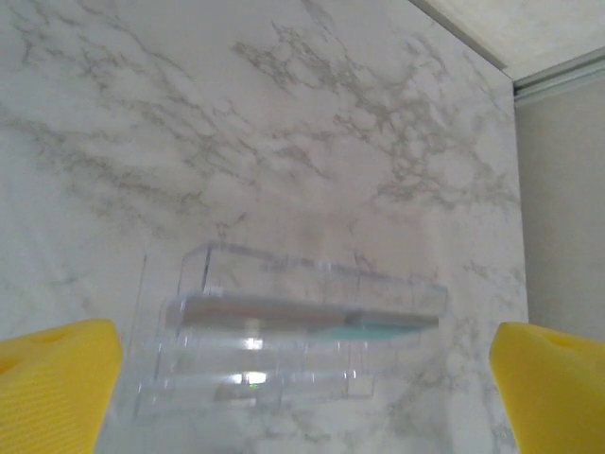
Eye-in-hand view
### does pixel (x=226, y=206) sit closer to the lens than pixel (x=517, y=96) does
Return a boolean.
True

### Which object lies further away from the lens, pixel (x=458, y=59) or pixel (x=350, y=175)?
pixel (x=458, y=59)

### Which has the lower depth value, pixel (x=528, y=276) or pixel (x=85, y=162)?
pixel (x=85, y=162)

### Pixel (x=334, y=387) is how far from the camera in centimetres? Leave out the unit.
33.3

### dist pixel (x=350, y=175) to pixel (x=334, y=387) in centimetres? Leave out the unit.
20.1

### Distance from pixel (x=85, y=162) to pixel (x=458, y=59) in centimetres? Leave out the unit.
52.7

